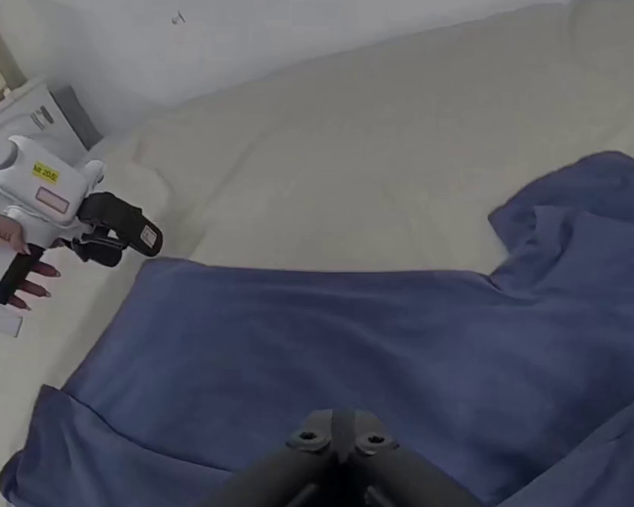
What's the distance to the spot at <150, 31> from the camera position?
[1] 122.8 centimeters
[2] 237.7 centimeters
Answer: 1
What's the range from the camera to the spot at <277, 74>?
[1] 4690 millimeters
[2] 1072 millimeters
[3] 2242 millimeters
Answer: 2
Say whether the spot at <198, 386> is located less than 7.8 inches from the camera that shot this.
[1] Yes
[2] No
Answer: 2
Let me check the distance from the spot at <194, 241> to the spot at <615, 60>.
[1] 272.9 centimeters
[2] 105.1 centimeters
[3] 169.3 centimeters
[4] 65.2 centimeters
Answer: 4
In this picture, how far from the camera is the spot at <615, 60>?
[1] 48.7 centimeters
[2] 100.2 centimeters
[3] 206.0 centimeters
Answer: 1
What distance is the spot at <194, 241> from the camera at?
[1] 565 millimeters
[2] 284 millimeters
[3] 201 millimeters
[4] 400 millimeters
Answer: 1
